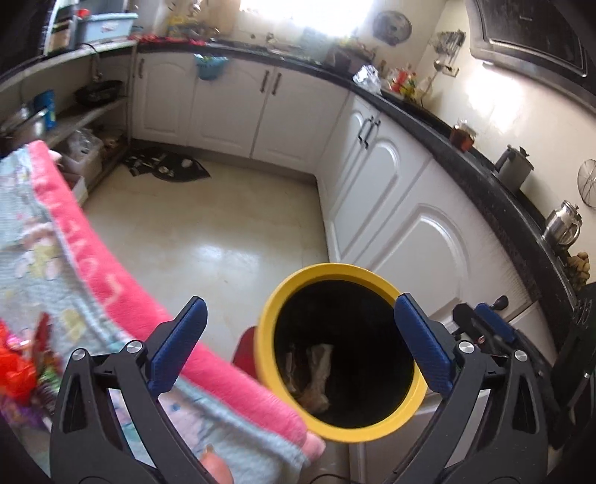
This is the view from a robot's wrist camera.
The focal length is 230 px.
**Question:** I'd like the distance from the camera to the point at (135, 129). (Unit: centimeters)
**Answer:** 107.9 cm.

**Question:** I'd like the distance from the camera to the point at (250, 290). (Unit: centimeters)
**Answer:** 85.1 cm.

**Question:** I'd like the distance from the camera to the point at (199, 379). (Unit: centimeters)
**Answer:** 14.9 cm.

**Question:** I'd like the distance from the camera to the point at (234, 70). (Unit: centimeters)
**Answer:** 92.3 cm.

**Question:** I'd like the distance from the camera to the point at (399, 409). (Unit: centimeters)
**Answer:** 22.3 cm.

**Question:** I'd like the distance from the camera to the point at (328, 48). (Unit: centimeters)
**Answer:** 121.4 cm.

